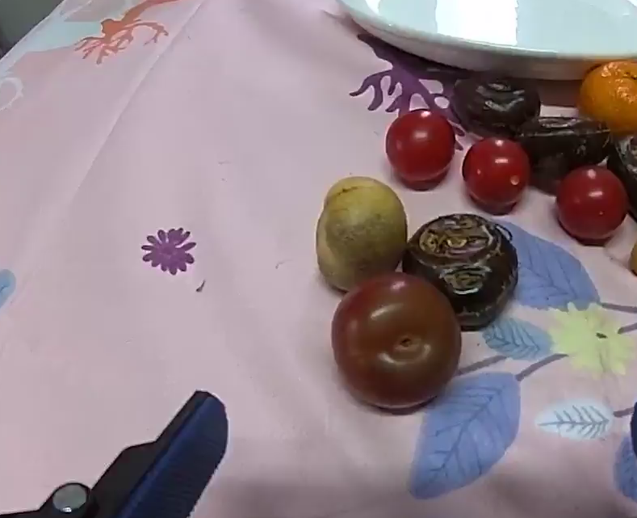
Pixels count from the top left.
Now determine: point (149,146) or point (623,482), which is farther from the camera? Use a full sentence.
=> Between point (149,146) and point (623,482), the more distant from the lens is point (149,146).
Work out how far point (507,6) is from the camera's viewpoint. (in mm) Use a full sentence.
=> From the look of it, point (507,6) is 302 mm from the camera.
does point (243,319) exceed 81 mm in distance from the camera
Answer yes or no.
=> yes
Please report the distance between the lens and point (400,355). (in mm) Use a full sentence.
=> From the viewpoint of this photo, point (400,355) is 135 mm away.
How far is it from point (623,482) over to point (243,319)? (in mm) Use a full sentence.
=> Point (623,482) and point (243,319) are 143 mm apart.
